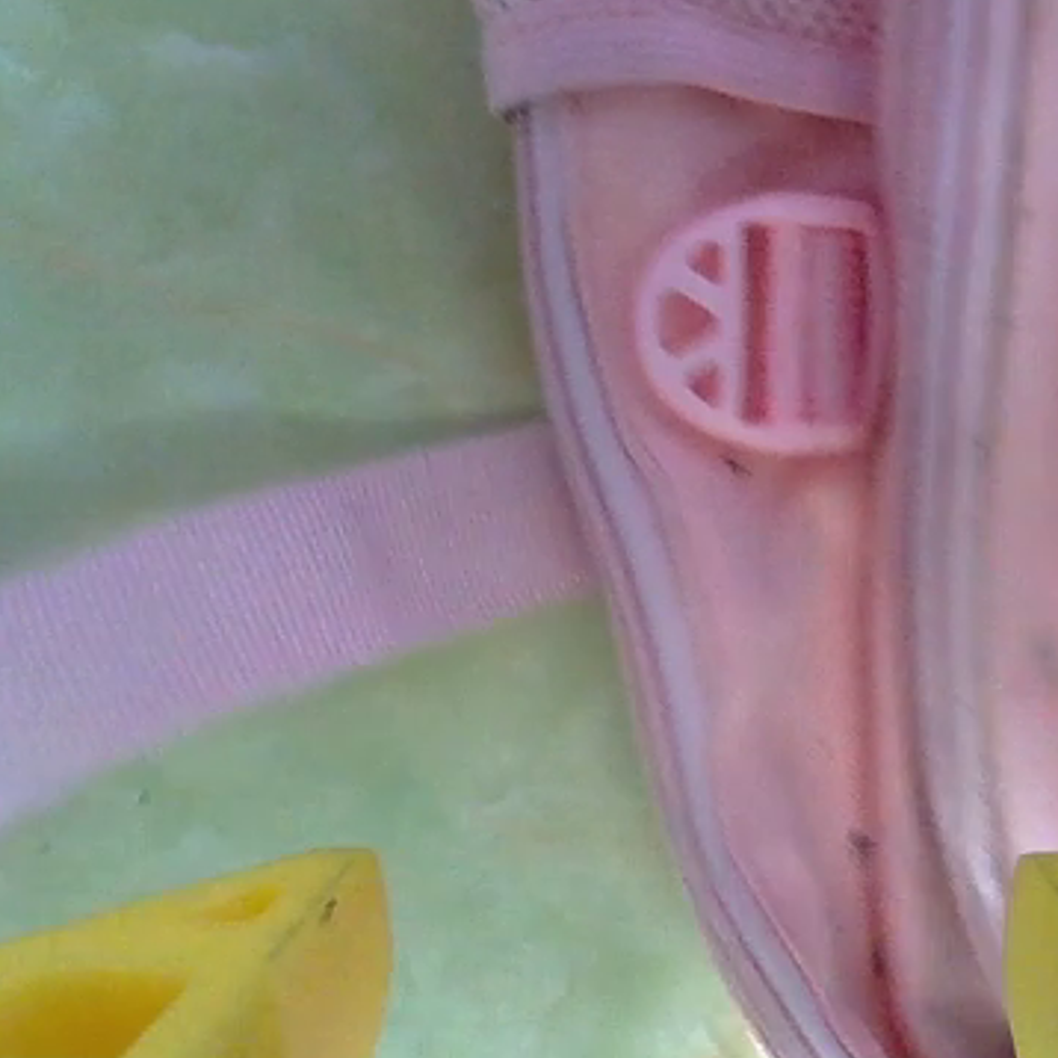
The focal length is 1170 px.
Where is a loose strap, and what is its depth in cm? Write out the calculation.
Position in the image: (184, 636)
Endpoints: (113, 542), (194, 723)
Apparent span = √((194 − 113)² + (723 − 542)²) = 198 px
True span ≈ 2.6 cm
Depth = focal length × true span / apparent span = 1170 × 2.6 / 198 = 15.4 cm
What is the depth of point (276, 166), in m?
0.153
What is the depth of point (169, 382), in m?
0.150
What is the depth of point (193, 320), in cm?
15.0
